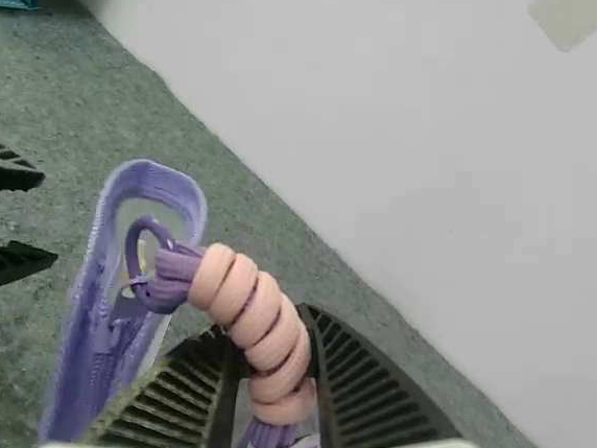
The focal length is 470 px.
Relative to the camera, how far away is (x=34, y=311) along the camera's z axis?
34.9 centimetres

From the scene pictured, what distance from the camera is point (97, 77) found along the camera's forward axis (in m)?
0.55

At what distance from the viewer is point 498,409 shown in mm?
607

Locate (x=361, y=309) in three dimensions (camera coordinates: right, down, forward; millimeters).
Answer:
(77, 104, 569)

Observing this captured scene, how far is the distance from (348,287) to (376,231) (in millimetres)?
78

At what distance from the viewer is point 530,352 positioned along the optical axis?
0.56 metres

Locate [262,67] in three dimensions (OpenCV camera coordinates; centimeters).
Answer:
(-4.2, -18.5, 55.8)

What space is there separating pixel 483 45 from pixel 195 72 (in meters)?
0.34

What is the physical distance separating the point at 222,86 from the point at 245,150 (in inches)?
3.31

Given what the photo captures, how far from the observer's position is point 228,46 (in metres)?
0.57

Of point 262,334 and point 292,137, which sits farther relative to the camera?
point 292,137

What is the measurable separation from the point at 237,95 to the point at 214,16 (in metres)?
0.09

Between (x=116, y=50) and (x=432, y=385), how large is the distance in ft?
1.87

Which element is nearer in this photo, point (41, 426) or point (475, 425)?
point (41, 426)

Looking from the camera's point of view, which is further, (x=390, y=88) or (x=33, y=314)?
(x=390, y=88)

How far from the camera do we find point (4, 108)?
1.466 ft

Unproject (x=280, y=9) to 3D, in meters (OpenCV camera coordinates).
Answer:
(-0.020, -0.237, 0.524)

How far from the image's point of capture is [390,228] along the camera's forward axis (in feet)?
1.87

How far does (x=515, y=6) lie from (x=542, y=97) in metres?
0.09

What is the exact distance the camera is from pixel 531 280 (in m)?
0.53

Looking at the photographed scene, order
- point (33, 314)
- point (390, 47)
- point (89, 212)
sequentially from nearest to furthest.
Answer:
1. point (33, 314)
2. point (89, 212)
3. point (390, 47)

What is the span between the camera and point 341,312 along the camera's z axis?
0.54 m

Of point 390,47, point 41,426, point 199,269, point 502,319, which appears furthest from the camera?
point 502,319
